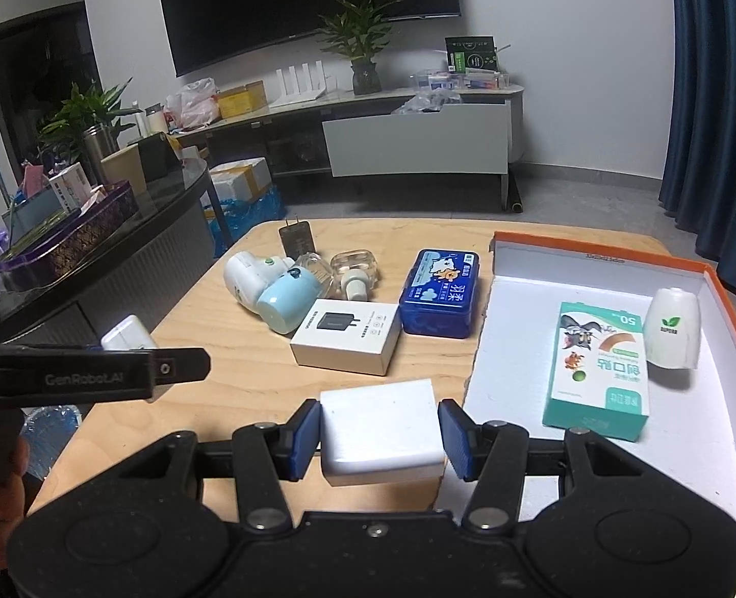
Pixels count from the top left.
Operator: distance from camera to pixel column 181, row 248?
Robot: ~70.6 cm
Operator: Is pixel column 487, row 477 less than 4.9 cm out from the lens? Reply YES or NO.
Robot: NO
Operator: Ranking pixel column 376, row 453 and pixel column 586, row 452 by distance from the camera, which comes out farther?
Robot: pixel column 376, row 453
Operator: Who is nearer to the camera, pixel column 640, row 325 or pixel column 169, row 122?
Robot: pixel column 640, row 325
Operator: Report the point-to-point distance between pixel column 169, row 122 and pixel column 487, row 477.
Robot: ~216.2 cm
